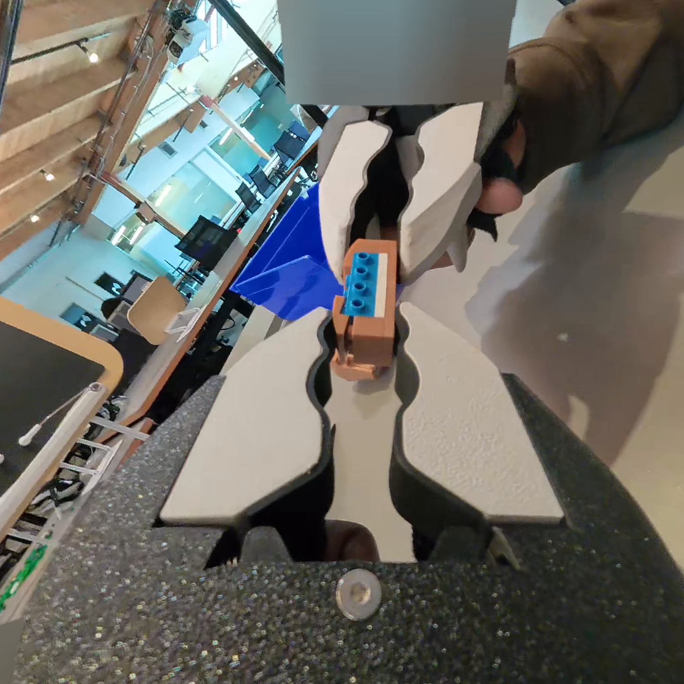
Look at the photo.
Input: How far from the camera would you say the surface at (261, 215) is?
Options: 2.87 m | 10.05 m | 6.62 m | 4.36 m
Output: 2.87 m
Input: Which object lies further away from the lens, the surface at (269, 370) or the surface at (450, 158)?
Options: the surface at (269, 370) | the surface at (450, 158)
Output: the surface at (450, 158)
Input: quick q: the surface at (8, 6) farther from cam than the surface at (430, 404)?
Options: Yes | No
Output: Yes
Input: Distance from camera to the surface at (11, 7): does it exceed 6.9 m?
Options: No | Yes
Output: No
Input: If I'm looking through this camera, how far away is the surface at (493, 120)?
Options: 0.32 m | 0.15 m
Output: 0.15 m
Input: How far are the surface at (430, 404) and the surface at (269, 370) from each other?
Options: 0.09 m | 0.19 m | 0.40 m | 0.04 m
Output: 0.04 m
